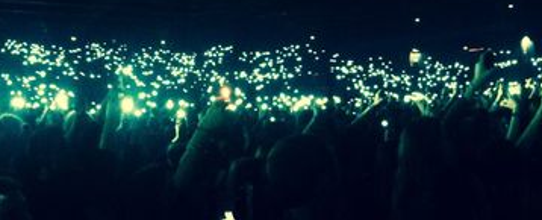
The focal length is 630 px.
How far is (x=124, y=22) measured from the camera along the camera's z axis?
20.1m

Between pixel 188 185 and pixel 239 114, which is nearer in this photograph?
pixel 188 185

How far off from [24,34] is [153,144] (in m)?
13.2

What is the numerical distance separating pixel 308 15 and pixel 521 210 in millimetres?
17119

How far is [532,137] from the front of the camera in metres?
3.79

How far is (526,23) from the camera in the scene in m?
15.5

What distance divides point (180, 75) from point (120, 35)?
262 cm

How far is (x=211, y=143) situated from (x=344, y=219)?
1688 mm

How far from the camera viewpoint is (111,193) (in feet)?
12.0

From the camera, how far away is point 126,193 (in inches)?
145

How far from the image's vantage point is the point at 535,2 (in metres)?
15.4

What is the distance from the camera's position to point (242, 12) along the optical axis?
19.5m

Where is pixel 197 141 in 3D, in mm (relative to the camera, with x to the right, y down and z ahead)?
(-437, 189, 3870)

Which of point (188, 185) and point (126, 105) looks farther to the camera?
point (126, 105)

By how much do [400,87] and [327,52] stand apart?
2.54 metres

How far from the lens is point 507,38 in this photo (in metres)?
15.9

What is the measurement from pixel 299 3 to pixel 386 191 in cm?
1606

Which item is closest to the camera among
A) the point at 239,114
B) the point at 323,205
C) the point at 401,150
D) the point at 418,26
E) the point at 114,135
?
the point at 323,205

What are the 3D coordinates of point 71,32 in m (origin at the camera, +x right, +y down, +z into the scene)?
(-6.08, -2.39, 19.82)

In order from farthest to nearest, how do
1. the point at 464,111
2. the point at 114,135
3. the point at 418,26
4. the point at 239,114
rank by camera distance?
1. the point at 418,26
2. the point at 239,114
3. the point at 114,135
4. the point at 464,111

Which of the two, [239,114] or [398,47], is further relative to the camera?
[398,47]

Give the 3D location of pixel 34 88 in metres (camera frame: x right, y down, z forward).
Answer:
(-6.04, -0.56, 16.72)

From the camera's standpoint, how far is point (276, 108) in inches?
377
